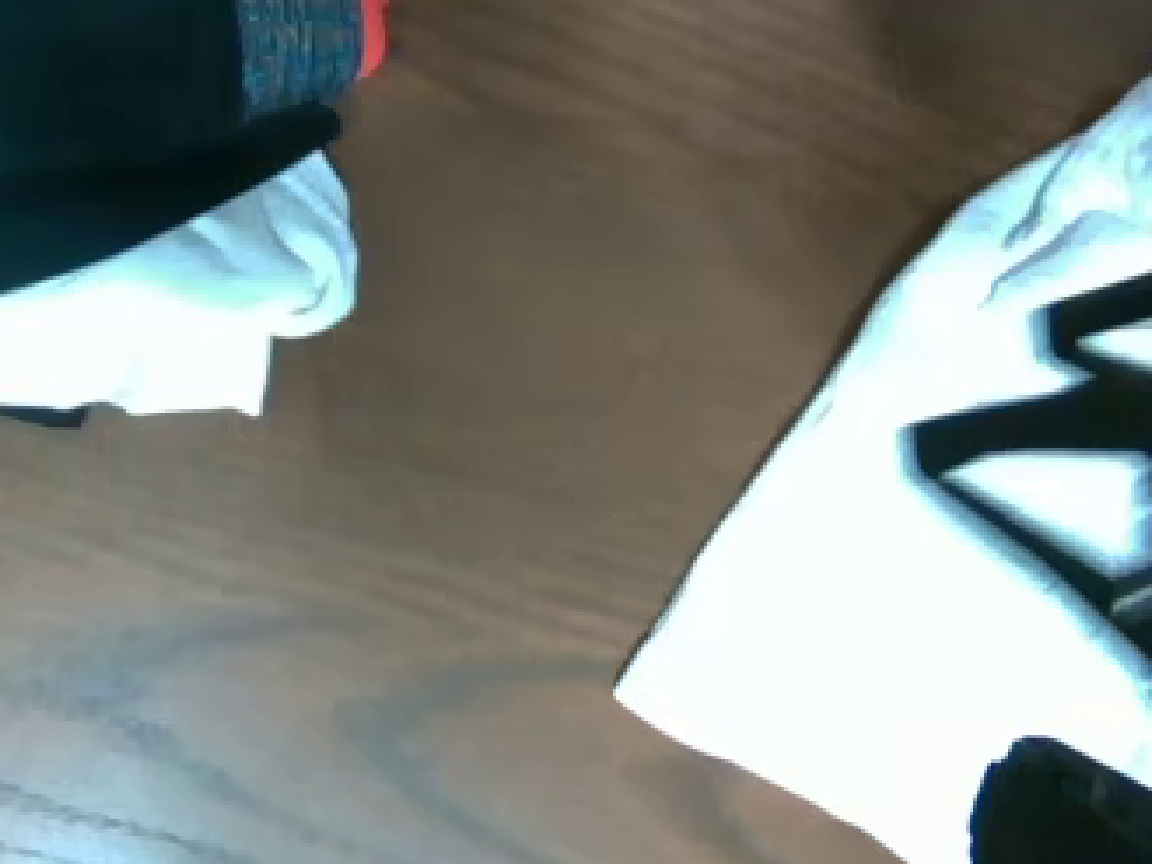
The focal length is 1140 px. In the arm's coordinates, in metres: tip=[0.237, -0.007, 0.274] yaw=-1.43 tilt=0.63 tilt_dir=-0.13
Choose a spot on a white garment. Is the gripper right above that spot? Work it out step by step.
White garment: at (138, 334)
Where the gripper would land: (278, 627)
Offset right in the picture ≈ -0.045 m
Offset up in the picture ≈ 0.085 m
Picture right, in the arm's axes = (cos(yaw), sin(yaw)) = (cos(-1.43), sin(-1.43)) = (0.140, -0.990)
Picture up, in the arm's axes = (-sin(yaw), cos(yaw)) = (0.990, 0.140)
Move = offset right × picture right + offset up × picture up = -0.045 × (0.140, -0.990) + 0.085 × (0.990, 0.140) = (0.078, 0.056) m
New position = tip + move = (0.237, -0.007) + (0.078, 0.056) = (0.315, 0.049) m
Length of the move = √(0.078² + 0.056²) = 0.096 m
Lined up (within 0.02 m)? 0.096 ≥ 0.02, so no
